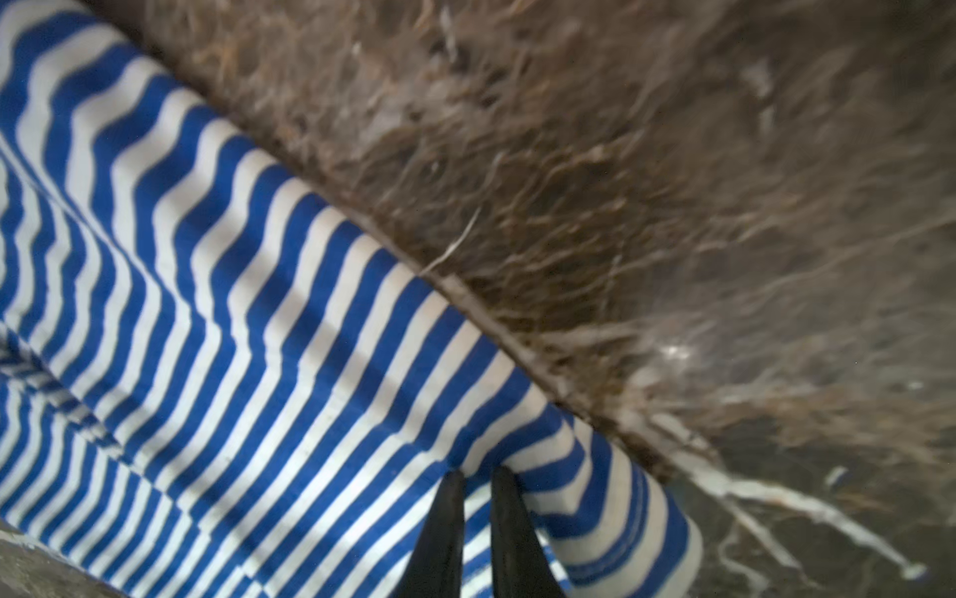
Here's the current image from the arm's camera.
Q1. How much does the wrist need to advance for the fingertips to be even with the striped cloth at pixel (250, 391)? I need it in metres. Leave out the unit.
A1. 0.014

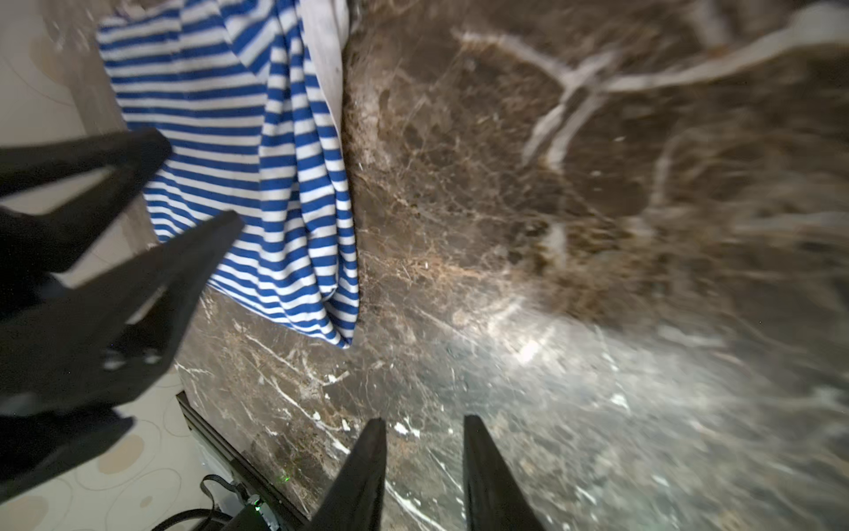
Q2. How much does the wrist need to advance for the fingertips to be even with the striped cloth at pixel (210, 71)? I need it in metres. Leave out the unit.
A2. 0.119

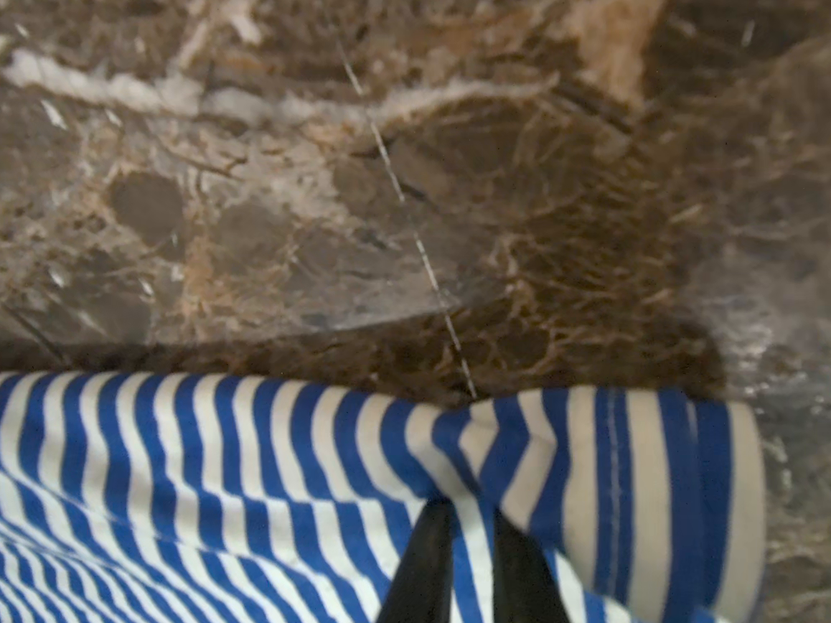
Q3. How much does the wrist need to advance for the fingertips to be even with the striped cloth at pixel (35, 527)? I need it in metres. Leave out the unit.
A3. 0.020

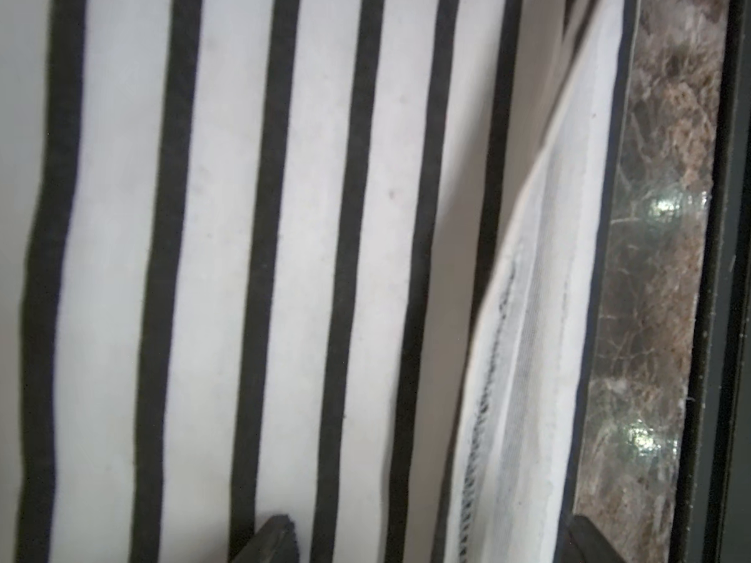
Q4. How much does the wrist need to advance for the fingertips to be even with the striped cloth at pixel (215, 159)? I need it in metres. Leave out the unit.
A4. 0.029

